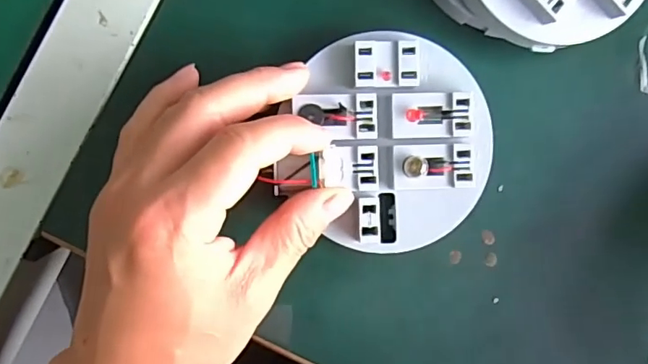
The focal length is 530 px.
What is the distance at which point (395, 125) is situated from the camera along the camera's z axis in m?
0.246

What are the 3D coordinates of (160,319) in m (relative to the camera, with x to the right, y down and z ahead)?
(-0.061, 0.052, 0.198)

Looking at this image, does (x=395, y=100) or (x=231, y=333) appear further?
(x=395, y=100)

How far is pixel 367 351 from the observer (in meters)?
0.266

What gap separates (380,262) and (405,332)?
3.8 centimetres

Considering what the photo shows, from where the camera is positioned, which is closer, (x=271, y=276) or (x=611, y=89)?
(x=271, y=276)

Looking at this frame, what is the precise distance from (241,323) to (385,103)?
11.7cm

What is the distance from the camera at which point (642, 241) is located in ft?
0.900

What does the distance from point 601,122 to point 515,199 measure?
6.1 centimetres

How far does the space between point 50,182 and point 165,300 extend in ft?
0.344

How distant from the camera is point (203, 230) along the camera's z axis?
0.643ft

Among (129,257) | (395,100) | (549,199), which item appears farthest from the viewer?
(549,199)

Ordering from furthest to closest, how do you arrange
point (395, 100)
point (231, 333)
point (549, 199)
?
point (549, 199)
point (395, 100)
point (231, 333)

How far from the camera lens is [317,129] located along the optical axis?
0.227m

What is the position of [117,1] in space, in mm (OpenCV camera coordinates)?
(-100, -87, 256)

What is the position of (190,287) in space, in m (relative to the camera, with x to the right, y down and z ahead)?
(-0.050, 0.039, 0.198)

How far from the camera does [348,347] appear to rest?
0.266 meters

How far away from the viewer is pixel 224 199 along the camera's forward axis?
20.1 centimetres

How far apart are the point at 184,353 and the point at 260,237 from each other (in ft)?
0.178

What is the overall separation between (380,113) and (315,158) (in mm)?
40

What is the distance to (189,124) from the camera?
0.687 feet

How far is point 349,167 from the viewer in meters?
0.243
